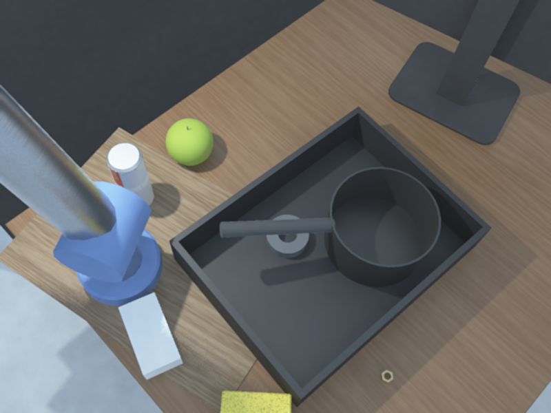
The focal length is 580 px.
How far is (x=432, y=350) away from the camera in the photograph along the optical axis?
0.899 m

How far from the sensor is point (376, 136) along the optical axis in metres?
1.003

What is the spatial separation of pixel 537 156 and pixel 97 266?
2.605ft

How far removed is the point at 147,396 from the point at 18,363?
13.39 inches

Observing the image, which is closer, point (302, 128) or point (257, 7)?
point (302, 128)

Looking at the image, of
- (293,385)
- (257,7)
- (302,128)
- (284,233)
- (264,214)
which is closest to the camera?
(293,385)

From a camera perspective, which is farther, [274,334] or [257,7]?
[257,7]

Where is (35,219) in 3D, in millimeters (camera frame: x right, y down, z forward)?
(-398, 21, 968)

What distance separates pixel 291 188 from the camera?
3.319ft

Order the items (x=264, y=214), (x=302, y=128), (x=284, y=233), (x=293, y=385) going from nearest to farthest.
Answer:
(x=293, y=385)
(x=284, y=233)
(x=264, y=214)
(x=302, y=128)

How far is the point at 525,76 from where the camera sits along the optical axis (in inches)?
45.58

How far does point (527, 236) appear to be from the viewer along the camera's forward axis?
99.5 cm

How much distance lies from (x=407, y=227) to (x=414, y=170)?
9.7 centimetres

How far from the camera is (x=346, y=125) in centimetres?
100.8

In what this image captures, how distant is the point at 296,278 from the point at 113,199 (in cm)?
31.8

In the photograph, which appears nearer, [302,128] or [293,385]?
[293,385]

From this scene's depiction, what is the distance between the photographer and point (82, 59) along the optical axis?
1.091 meters

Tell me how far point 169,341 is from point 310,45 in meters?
0.650

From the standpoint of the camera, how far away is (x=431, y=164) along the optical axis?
3.454ft

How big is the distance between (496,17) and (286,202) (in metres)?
0.445

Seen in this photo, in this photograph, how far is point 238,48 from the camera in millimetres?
1453

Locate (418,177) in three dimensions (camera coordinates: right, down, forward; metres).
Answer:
(0.239, -0.048, 0.976)

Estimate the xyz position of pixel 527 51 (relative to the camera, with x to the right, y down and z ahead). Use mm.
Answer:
(415, -256, 964)
